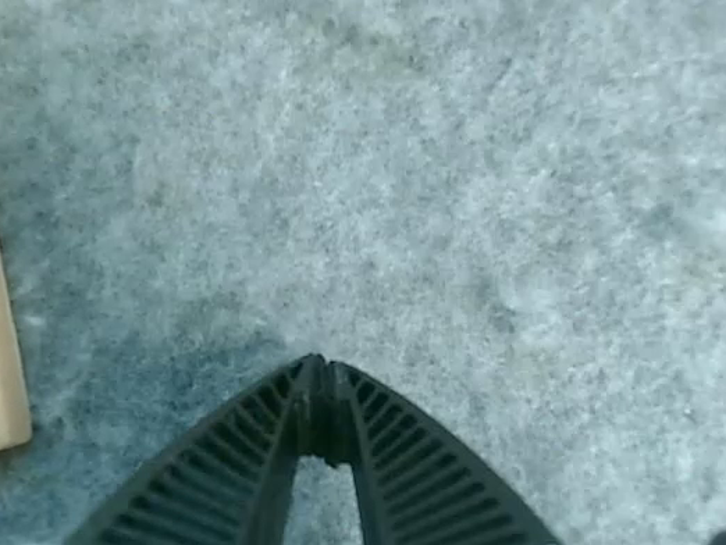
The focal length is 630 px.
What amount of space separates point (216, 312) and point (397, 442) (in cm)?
6.0

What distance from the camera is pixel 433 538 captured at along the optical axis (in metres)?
0.084

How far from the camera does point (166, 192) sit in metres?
0.147

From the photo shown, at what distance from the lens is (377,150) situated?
14.2 centimetres

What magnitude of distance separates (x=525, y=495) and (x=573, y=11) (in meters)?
0.106

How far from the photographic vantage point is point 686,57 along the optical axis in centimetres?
13.7

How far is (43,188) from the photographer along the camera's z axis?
0.151 m

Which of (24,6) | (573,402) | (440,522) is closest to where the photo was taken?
(440,522)

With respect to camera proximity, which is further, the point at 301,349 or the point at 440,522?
the point at 301,349

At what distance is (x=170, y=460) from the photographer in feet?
0.311

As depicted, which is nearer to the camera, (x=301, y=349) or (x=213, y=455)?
(x=213, y=455)

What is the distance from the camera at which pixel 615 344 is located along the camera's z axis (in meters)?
0.131

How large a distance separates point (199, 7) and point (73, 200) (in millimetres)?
56

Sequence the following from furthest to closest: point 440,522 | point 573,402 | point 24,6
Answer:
point 24,6 → point 573,402 → point 440,522

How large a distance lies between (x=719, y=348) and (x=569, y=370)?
30mm

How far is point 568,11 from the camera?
14.1 centimetres

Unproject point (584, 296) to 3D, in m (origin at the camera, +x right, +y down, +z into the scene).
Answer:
(0.047, 0.005, 0.133)

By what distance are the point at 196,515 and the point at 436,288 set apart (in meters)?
0.069

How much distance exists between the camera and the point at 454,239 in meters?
0.137

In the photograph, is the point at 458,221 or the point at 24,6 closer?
the point at 458,221

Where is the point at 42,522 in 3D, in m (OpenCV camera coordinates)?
(-0.071, 0.055, 0.141)

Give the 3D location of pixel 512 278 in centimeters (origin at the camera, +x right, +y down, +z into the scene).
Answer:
(3.2, 0.1, 13.5)

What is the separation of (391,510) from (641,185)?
89 millimetres
